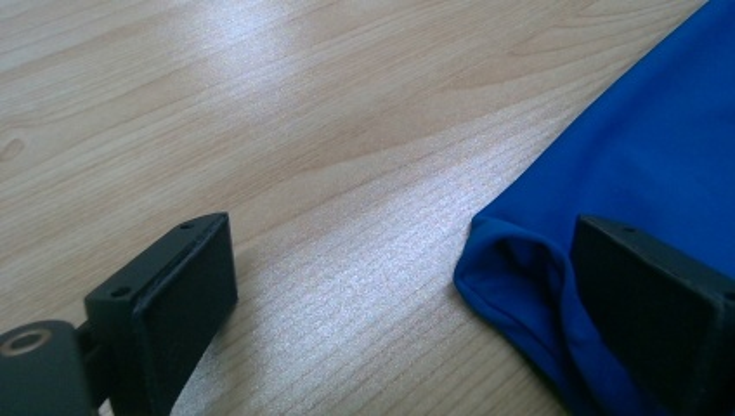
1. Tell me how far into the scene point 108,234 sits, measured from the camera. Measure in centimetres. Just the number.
10.6
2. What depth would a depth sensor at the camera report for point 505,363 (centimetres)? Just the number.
9.1
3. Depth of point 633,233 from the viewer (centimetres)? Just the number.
7.8
